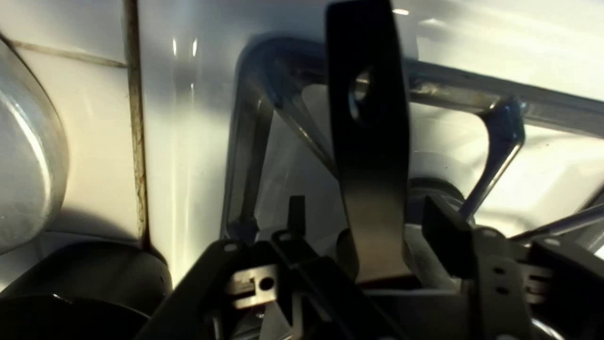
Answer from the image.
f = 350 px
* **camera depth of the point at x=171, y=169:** 0.19 m
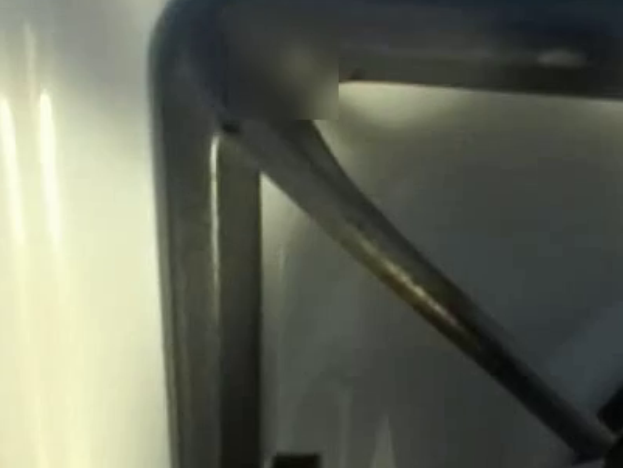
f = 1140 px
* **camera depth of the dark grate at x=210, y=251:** 0.23 m
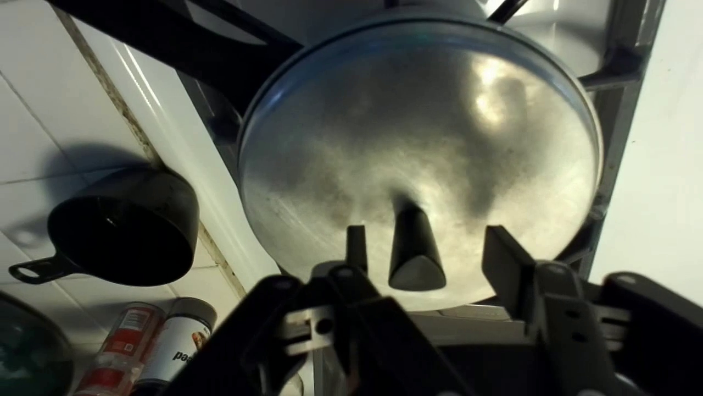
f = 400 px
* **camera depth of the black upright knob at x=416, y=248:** 0.15 m
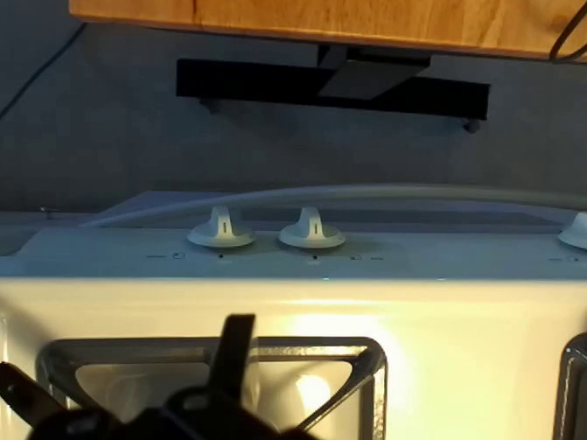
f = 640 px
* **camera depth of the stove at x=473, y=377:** 0.50 m
